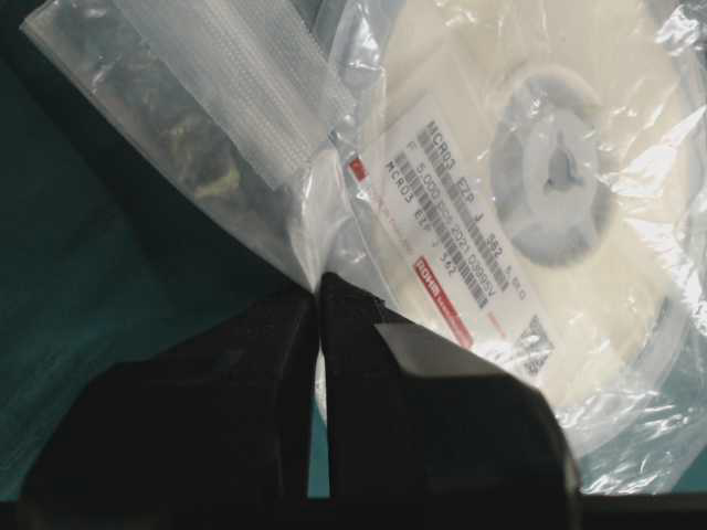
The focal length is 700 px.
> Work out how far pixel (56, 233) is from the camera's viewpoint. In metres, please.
Close to 0.137 m.
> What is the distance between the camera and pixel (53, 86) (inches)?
Estimated at 5.9 in.
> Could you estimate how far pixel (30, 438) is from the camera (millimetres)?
Maybe 136 mm.
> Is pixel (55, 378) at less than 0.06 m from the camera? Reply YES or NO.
NO.
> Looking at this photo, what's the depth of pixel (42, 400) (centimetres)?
The camera is 13.7 cm from pixel (42, 400).
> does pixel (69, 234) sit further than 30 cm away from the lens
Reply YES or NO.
NO.
